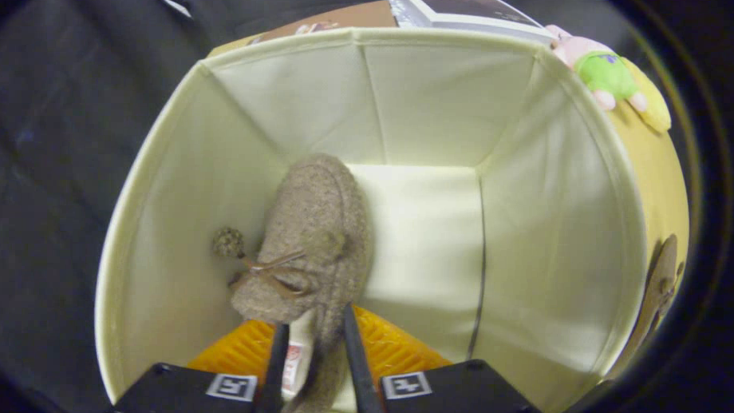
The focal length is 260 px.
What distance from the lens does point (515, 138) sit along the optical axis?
0.501 ft

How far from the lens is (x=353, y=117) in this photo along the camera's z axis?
175 millimetres

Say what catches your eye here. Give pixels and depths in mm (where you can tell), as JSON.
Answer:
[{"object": "fuzzy shoe", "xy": [315, 230]}, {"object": "soft toy", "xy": [605, 76]}, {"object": "pale fabric box", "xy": [155, 175], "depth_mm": 104}, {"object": "book", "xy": [467, 5]}, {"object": "brown table", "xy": [355, 17], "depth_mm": 295}]

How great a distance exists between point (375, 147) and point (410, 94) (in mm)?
70

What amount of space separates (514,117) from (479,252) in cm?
12.2

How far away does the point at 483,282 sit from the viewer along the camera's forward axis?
19.1 cm

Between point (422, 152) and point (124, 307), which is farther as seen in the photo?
point (422, 152)

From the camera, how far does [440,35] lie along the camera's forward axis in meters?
0.10

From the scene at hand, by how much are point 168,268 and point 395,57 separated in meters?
0.18

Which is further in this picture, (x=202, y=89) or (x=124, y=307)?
(x=202, y=89)

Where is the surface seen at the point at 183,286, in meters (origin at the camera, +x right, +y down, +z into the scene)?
(-0.109, 0.056, 0.122)

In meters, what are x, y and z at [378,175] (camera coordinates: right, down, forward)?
(0.011, -0.032, 0.232)

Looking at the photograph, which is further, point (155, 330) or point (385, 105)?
point (385, 105)

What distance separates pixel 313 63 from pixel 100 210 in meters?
0.58

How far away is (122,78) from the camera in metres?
0.32

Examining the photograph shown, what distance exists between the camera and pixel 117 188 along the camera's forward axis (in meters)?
0.38

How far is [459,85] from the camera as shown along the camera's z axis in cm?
13.2

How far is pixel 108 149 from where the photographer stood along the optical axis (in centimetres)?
34.1
